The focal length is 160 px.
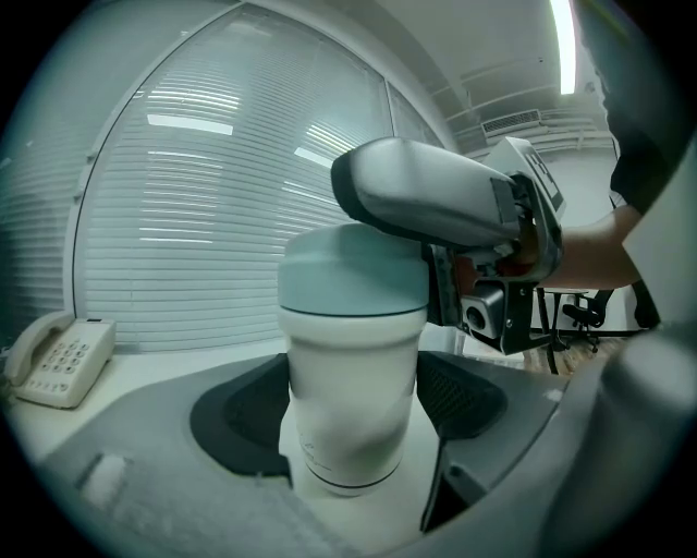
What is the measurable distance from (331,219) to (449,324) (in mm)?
479

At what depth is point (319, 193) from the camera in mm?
493

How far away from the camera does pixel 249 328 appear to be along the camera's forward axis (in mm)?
375

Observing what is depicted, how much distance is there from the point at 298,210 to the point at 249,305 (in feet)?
0.972

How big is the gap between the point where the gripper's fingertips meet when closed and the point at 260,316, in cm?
37.5

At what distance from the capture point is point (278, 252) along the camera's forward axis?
0.420 m

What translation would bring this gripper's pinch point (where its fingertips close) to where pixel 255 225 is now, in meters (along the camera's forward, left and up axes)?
(0.268, 0.249, 0.185)

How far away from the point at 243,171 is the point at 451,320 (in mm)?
527

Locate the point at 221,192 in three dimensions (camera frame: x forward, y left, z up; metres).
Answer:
(0.314, 0.311, 0.205)

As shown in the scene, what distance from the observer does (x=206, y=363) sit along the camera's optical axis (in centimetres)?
27.3

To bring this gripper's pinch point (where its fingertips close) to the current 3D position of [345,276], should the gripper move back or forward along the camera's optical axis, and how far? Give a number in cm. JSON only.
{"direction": "back", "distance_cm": 5.1}

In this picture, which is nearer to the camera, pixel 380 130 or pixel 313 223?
pixel 313 223

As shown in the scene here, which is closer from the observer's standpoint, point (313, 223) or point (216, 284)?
point (216, 284)

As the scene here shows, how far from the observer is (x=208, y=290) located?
31.1 cm

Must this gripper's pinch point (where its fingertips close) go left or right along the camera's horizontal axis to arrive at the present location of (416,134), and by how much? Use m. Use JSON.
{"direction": "right", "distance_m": 0.514}

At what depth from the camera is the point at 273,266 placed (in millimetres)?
414

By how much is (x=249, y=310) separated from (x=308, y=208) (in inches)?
13.11

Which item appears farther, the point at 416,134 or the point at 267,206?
the point at 416,134

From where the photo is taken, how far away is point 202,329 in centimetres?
29.7

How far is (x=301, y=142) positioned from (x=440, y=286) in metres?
0.588

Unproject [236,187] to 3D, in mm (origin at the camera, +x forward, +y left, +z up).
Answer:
(337, 284, 223)

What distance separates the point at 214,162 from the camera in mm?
290

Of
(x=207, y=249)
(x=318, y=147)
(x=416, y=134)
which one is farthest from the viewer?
(x=416, y=134)

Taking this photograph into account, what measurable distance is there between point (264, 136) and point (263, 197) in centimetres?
20.0

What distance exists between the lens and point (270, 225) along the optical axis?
0.403m

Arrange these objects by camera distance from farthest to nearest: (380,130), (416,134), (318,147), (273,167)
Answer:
(416,134) > (380,130) > (318,147) > (273,167)

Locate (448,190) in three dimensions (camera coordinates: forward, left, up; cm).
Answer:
(5.0, -3.5, 3.1)
